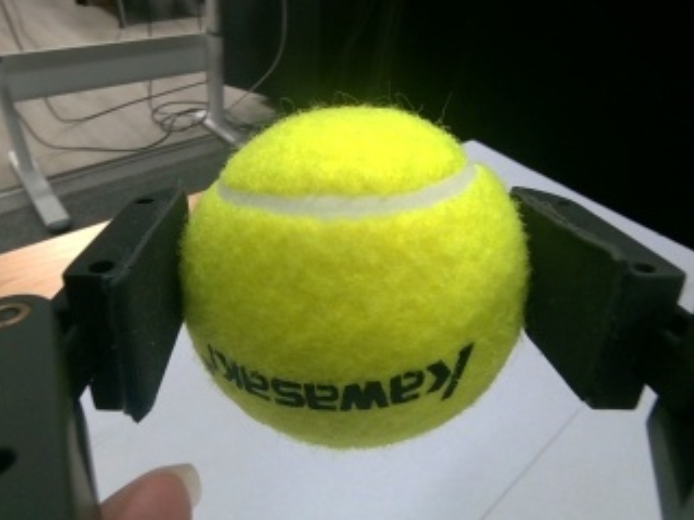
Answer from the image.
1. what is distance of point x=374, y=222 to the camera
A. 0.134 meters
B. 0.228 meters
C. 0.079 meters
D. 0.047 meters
C
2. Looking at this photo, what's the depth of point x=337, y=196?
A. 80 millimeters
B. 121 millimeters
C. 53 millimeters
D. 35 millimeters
A
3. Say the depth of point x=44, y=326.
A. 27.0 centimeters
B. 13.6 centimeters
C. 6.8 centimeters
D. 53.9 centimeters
C
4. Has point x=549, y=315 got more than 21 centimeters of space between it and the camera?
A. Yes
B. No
B
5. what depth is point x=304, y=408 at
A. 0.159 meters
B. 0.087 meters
B
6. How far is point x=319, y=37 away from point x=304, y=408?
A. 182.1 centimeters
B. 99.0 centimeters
A
